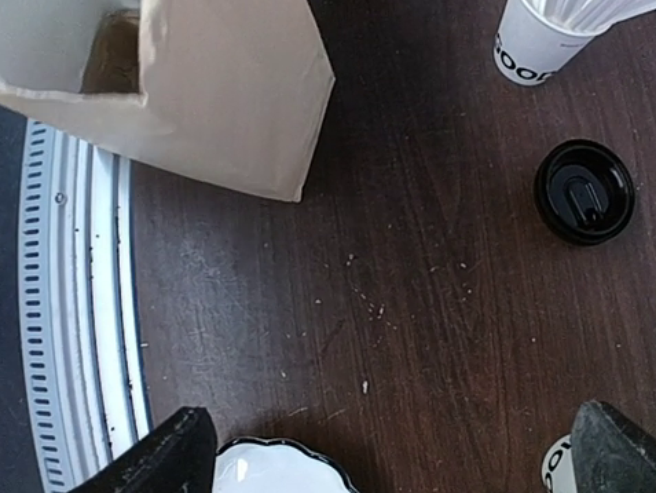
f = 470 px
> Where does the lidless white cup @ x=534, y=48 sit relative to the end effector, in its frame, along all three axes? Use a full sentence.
Along the gripper's own axes, the lidless white cup @ x=534, y=48 is offset from the fingertips by 11.7 cm right, 4.9 cm up and 31.0 cm forward.
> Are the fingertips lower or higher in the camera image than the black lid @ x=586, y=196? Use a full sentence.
The fingertips are lower in the camera image.
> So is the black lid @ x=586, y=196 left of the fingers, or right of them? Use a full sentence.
In the photo, the black lid @ x=586, y=196 is found to the right of the gripper.
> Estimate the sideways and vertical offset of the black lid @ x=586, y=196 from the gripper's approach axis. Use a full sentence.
The in-plane displacement from the gripper axis to the black lid @ x=586, y=196 amounts to 16.9 cm right and 6.9 cm down.
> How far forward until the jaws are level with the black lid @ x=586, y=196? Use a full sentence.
To be level with the black lid @ x=586, y=196, the gripper must still advance 28.1 cm.
